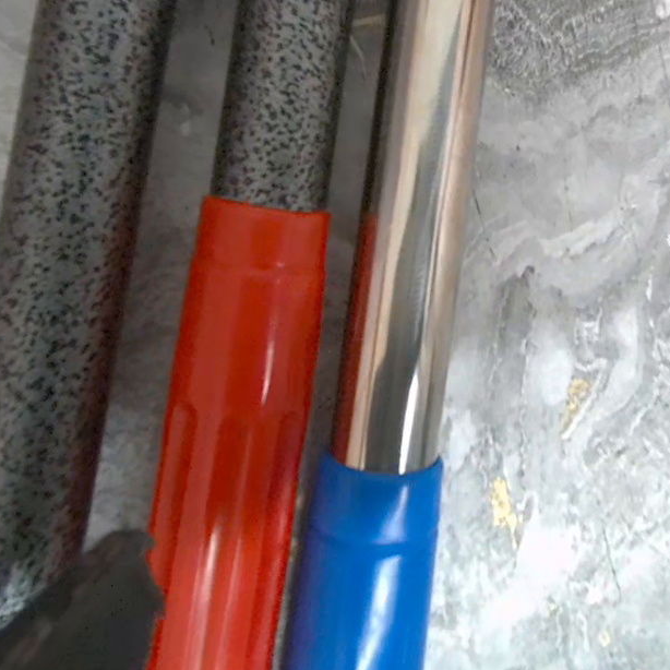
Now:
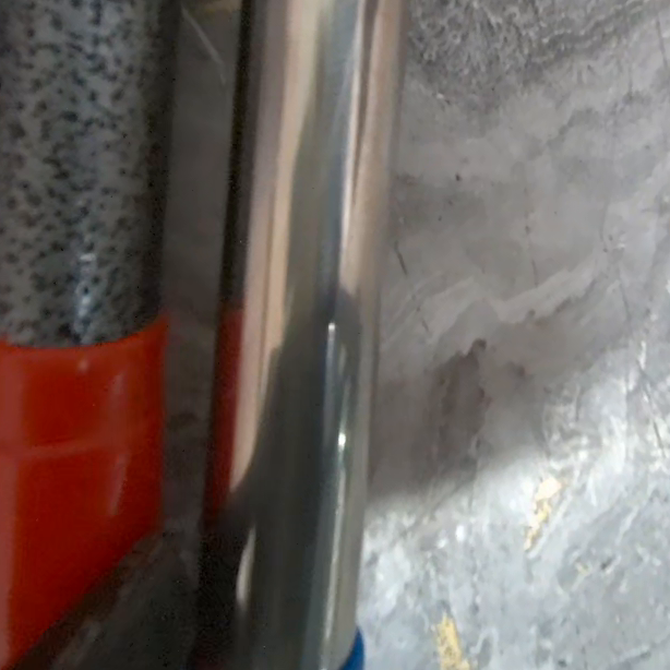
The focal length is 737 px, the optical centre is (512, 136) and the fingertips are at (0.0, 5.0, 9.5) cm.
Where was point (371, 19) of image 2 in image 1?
[470, 26]
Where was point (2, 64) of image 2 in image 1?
[260, 34]
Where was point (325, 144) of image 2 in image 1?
[442, 98]
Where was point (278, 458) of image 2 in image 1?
[401, 306]
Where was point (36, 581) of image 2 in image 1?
[248, 357]
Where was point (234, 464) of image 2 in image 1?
[368, 313]
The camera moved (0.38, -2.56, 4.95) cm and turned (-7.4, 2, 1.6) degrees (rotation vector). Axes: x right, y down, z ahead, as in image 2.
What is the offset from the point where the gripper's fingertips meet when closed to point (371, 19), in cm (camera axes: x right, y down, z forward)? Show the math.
Same point in image 1: (470, 26)
Lens distortion: small
Without the rotation = (470, 26) rotated by (7.4, -2, -1.6) degrees = (438, -73)
Parallax in y = -73 - 19 = -92 px
Pixels from centre = -73 - 136 = -209 px
Depth = (focal length × move down - pixels from centre × move ahead) / parallax = (737 × (-2.56) - (-209) × 4.95) / (-92) = (-1886.72 - (-1034.55)) / (-92) = -852.17 / (-92) = 9.3 cm
Right of the camera = (x - centre x) × depth / focal length = (371 - 512) × 9.3 / 737 = -1.8 cm
Down from the camera = (y - centre y) × depth / focal length = (19 - 136) × 9.3 / 737 = -1.5 cm
Offset = (right, down, depth) - fingertips = (-1.8, -1.5, 9.3) - (0.0, 5.0, 9.5) = (-1.8, -6.5, -0.2) cm
Between the fingers? no
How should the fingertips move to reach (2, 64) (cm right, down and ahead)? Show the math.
Same point in image 1: (260, 34)
Lens distortion: small
Without the rotation = (260, 34) rotated by (7.4, -2, -1.6) degrees = (220, -60)
Parallax in x = 220 - 2 = 218 px
Pixels from centre = 220 - 512 = -292 px
Depth = (focal length × move right - pixels from centre × move ahead) / parallax = (737 × 0.38 - (-292) × 4.95) / 218 = (280.06 - (-1445.4)) / 218 = 1725.46 / 218 = 7.9 cm
Right of the camera = (x - centre x) × depth / focal length = (2 - 512) × 7.9 / 737 = -5.5 cm
Down from the camera = (y - centre y) × depth / focal length = (64 - 136) × 7.9 / 737 = -0.8 cm
Offset = (right, down, depth) - fingertips = (-5.5, -0.8, 7.9) - (0.0, 5.0, 9.5) = (-5.5, -5.8, -1.6) cm
Between the fingers? no
